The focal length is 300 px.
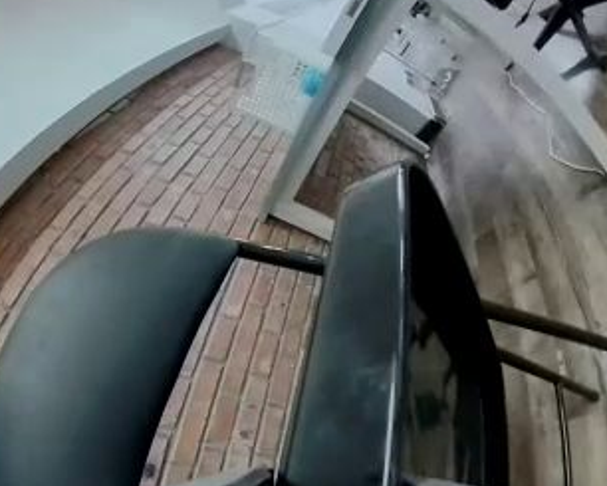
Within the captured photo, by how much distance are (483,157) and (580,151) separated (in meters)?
0.519

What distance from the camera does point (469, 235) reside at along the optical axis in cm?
110.8

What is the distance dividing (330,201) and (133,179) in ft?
2.261

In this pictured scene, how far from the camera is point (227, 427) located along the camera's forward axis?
56.2cm

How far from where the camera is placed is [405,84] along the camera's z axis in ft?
6.496

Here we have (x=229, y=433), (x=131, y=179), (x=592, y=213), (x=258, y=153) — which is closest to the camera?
(x=229, y=433)

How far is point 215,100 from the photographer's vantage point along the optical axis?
4.340 ft

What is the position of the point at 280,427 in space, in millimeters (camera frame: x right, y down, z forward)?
(-60, 422, 602)

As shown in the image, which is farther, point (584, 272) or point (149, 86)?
point (149, 86)

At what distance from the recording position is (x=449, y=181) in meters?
1.448

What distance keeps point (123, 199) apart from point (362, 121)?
55.01 inches

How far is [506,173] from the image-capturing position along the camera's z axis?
1053 mm

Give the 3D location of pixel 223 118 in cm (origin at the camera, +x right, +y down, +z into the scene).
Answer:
(-33.4, -53.1, 125.7)

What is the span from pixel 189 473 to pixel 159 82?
4.855 ft

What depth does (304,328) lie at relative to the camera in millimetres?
794

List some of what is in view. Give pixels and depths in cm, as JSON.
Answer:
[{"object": "white desk", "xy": [362, 60], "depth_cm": 59.9}]

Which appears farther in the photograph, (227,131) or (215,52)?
(215,52)

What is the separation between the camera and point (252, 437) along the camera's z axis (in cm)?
56.7
